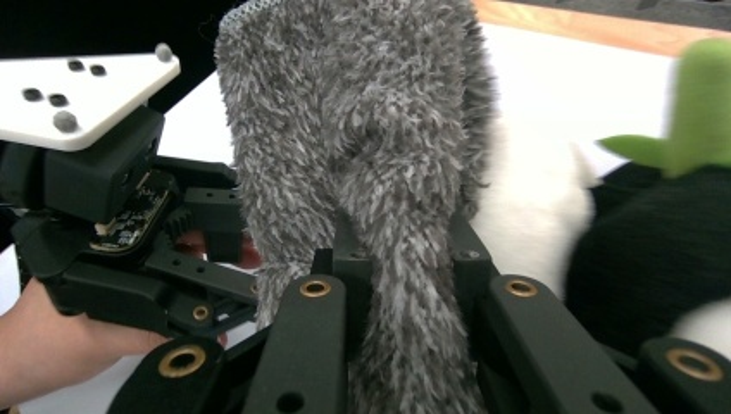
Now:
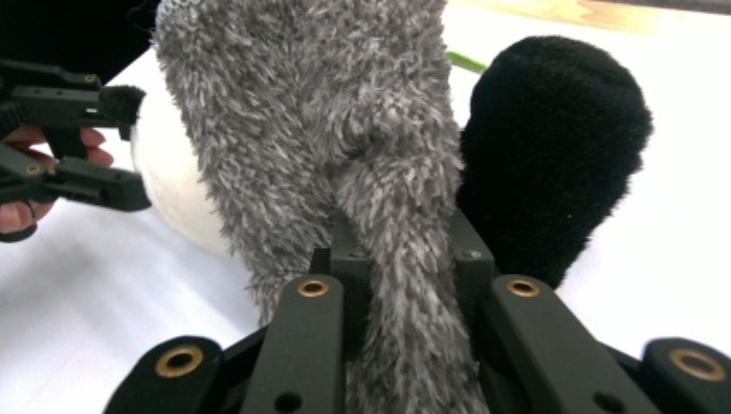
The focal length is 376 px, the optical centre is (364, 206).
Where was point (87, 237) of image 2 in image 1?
hidden
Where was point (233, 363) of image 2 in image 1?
on the gripper
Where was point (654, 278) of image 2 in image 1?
out of view
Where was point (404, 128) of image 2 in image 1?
moved
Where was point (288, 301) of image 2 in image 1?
on the gripper
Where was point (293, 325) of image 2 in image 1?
on the gripper
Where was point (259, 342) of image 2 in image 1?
on the gripper
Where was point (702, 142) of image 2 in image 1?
out of view
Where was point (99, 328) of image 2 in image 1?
hidden
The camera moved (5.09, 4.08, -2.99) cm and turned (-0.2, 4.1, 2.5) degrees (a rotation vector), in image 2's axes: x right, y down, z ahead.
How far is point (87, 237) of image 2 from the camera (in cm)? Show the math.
In image 1: hidden, so can't triangulate
Depth ≈ 32.7 cm
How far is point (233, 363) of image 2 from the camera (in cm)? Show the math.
In image 1: it moves with the camera, so can't triangulate
Depth ≈ 6.2 cm
